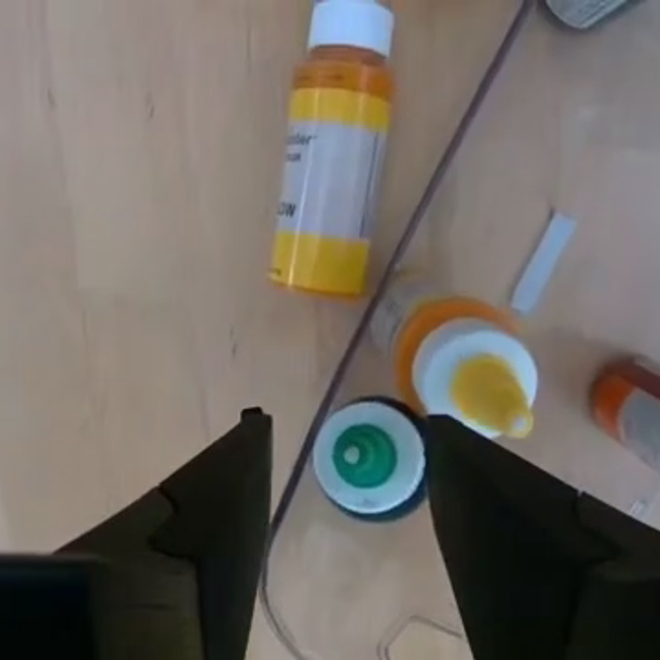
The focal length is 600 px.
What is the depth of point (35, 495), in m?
0.256
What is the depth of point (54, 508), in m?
0.257
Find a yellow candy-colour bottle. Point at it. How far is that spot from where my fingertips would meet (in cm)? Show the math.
Where the fingertips would meet: pixel (346, 439), depth ≈ 11.0 cm
Yellow candy-colour bottle: pixel (341, 98), depth ≈ 18.8 cm
Forward = object depth − fingertip depth = 18.8 − 11.0 = 7.8 cm
Right of the fingertips ≈ 0.6 cm
Down from the fingertips ≈ -9.5 cm
Straight-line distance = √(forward² + right² + down²) = √(7.8² + 0.6² + (-9.5)²) = 12.3 cm
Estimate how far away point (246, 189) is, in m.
0.228
